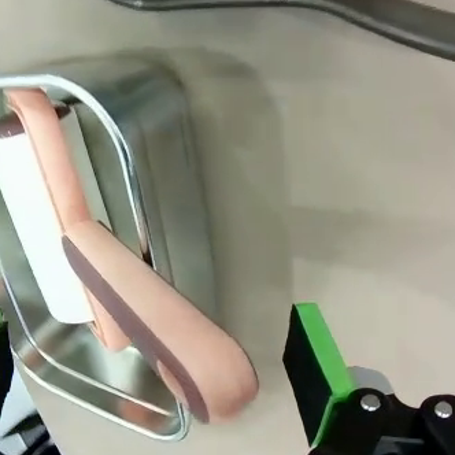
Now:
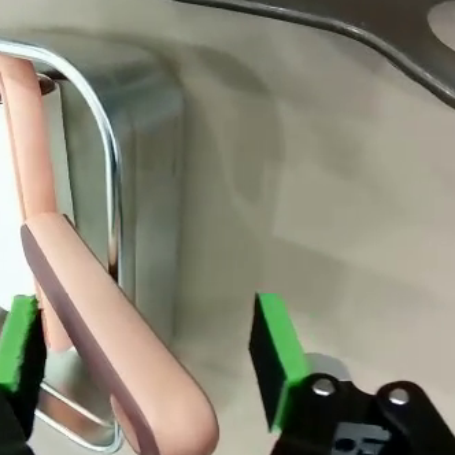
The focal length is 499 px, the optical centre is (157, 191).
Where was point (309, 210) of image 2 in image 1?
[315, 173]
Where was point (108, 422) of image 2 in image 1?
[174, 412]
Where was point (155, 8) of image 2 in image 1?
[143, 22]
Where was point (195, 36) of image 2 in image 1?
[182, 39]
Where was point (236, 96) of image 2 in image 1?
[229, 84]
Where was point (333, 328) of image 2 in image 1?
[363, 280]
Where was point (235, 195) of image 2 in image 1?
[248, 174]
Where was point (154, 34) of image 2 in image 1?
[146, 46]
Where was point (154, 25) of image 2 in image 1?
[144, 37]
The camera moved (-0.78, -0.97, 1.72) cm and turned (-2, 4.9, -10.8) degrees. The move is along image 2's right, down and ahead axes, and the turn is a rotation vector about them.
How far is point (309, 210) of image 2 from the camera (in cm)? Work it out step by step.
Same point in image 1: (315, 173)
Lens distortion: too large to triangulate
Depth by eye ≈ 16.7 cm
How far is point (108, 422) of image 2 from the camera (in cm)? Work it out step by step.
Same point in image 1: (174, 412)
Lens distortion: too large to triangulate
Depth by eye ≈ 21.7 cm
